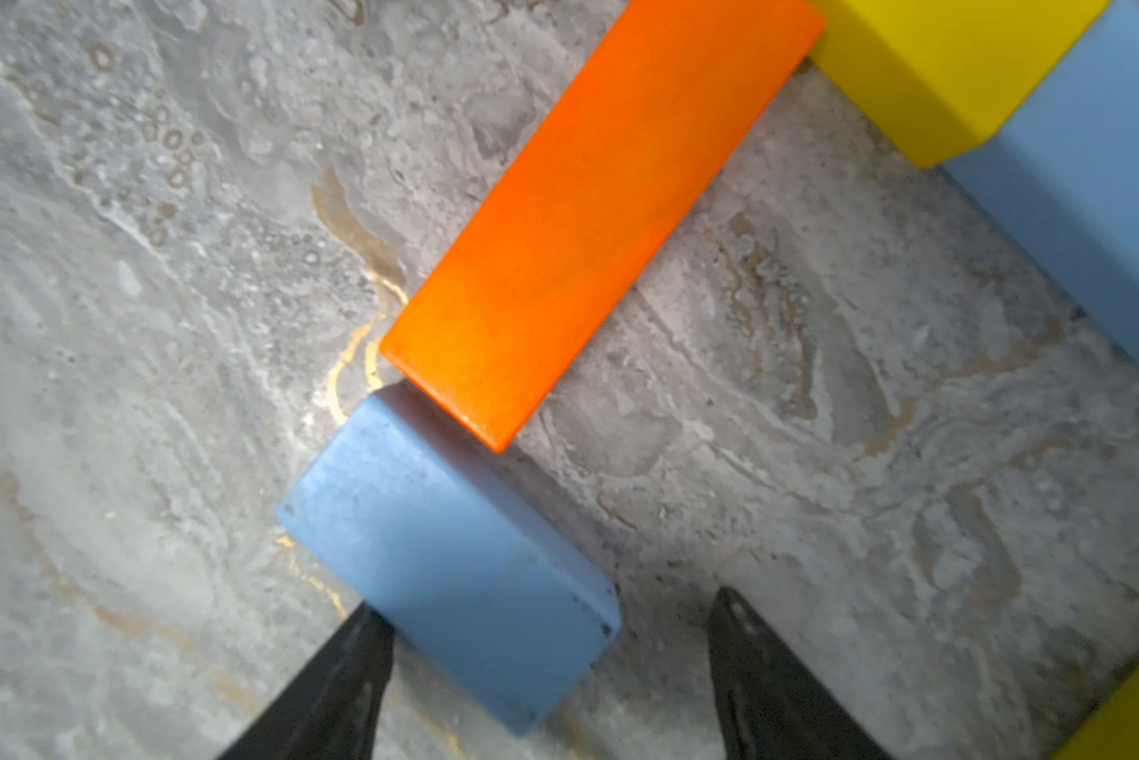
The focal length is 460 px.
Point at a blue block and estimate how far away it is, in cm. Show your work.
Position in the image: (402, 509)
Endpoints: (332, 440), (585, 670)
Size in the image = √((585 − 332)² + (670 − 440)²) = 342 px
True size ≈ 5.9 cm
Distance = focal length × true size / size in the image = 460 × 5.9 / 342 = 7.9 cm
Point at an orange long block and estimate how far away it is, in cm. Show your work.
Position in the image: (713, 33)
Endpoints: (534, 134), (667, 234)
Size in the image = √((667 − 534)² + (234 − 134)²) = 166 px
True size ≈ 2.8 cm
Distance = focal length × true size / size in the image = 460 × 2.8 / 166 = 7.8 cm
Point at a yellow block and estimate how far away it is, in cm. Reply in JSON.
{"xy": [947, 33], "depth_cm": 7.6}
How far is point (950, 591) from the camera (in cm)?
9.6
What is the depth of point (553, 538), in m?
0.090
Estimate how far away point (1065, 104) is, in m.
0.076
